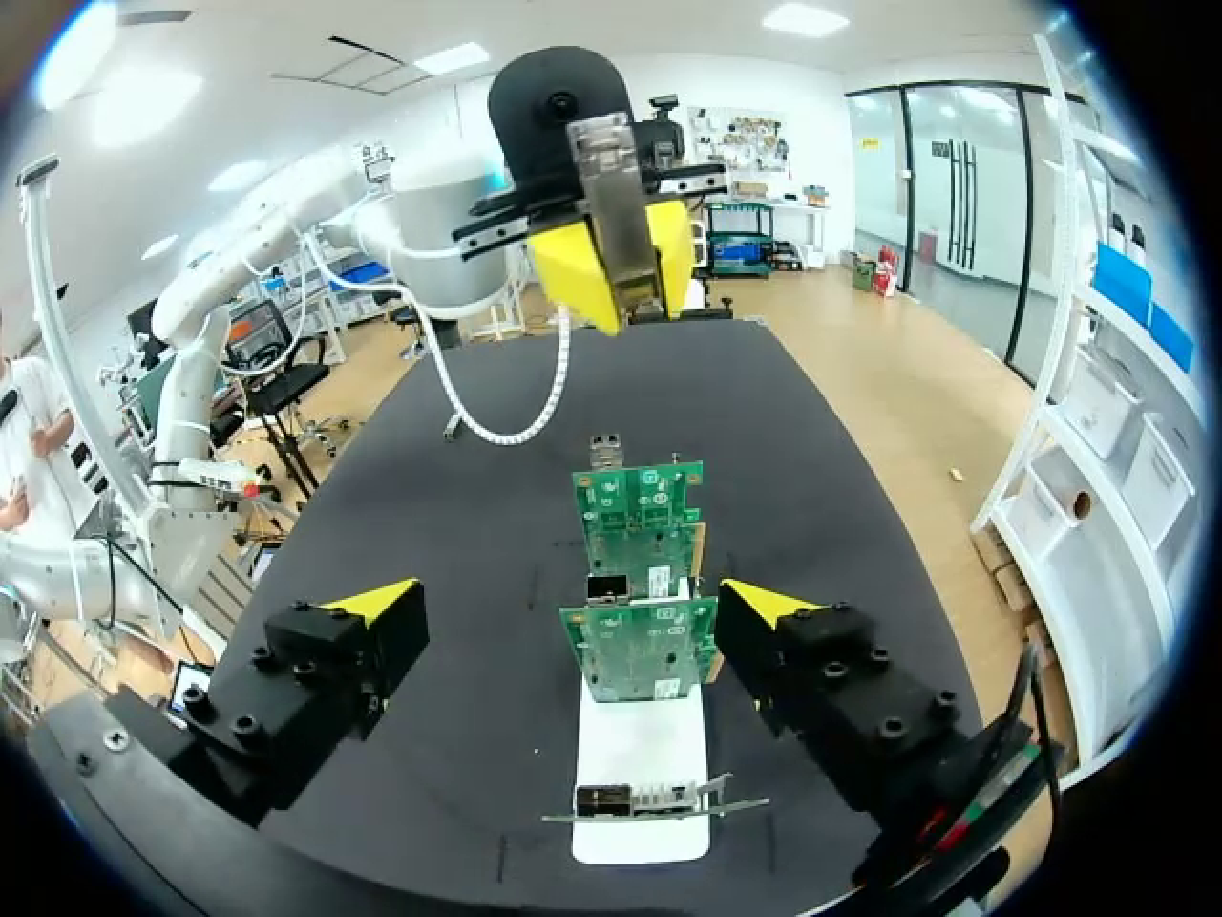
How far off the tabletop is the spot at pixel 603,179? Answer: Its height is 27.6 cm.
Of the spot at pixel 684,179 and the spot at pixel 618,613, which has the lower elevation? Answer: The spot at pixel 618,613 is lower.
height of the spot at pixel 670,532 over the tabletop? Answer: It's 10.0 cm up.
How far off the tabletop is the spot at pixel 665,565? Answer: It's 6.8 cm up.
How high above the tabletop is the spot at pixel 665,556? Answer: Its height is 7.8 cm.
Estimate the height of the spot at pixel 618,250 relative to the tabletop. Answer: Its height is 25.7 cm.
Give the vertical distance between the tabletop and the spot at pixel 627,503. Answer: It's 12.7 cm up.
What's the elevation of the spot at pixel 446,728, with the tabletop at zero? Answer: Its height is 0.0 cm.
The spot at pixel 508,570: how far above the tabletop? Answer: Its height is 0.0 cm.
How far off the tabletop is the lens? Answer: It's 27.5 cm up.
